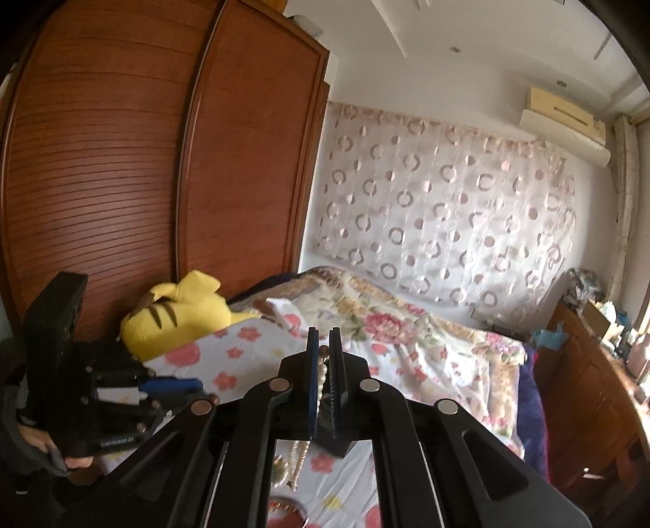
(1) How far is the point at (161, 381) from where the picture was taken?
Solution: Around 17 centimeters.
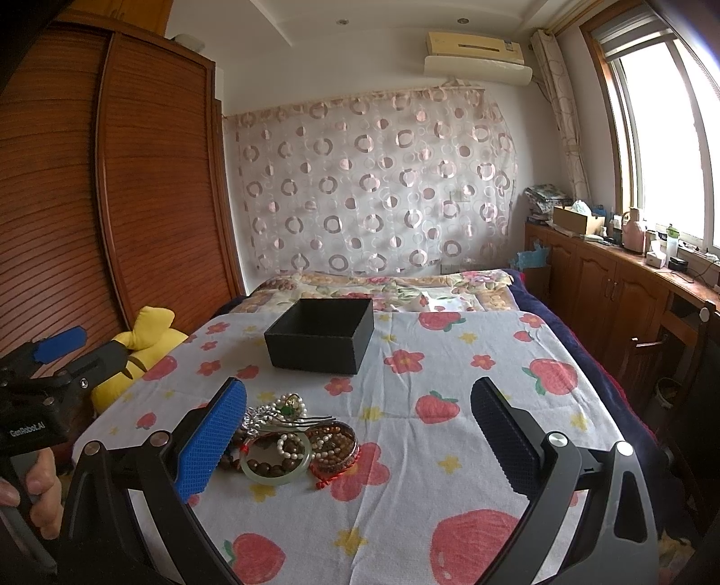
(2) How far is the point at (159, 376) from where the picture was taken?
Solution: Around 36 centimeters.
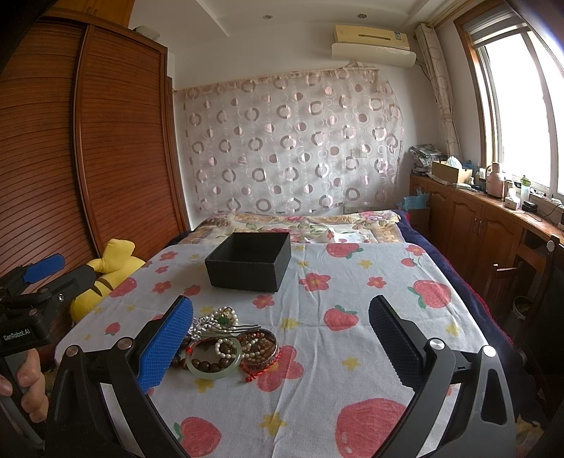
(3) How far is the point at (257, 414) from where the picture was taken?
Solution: Around 16 centimeters.
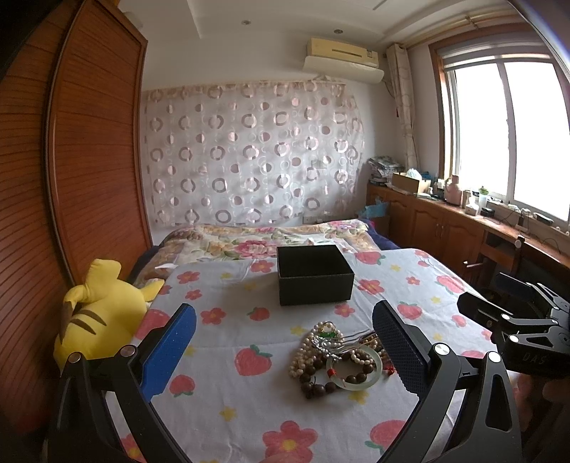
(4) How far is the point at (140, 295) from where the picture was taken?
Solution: Around 59 centimeters.
